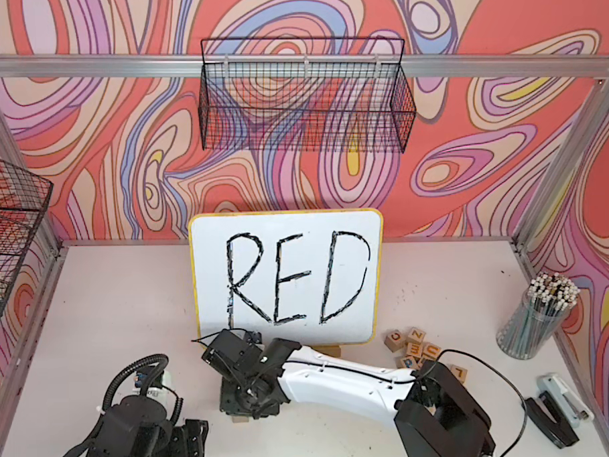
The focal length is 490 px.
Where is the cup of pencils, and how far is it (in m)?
(550, 297), 0.887 m
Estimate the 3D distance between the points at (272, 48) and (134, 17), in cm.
25.1
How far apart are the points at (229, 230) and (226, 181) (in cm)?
30.8
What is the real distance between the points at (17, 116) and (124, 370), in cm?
72.3
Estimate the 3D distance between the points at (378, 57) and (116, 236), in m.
0.74
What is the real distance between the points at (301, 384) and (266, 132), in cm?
62.1
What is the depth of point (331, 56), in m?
0.92
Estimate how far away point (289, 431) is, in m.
0.92
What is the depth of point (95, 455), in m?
0.56
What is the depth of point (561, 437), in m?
0.88
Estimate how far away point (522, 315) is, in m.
0.95
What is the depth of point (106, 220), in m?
1.21
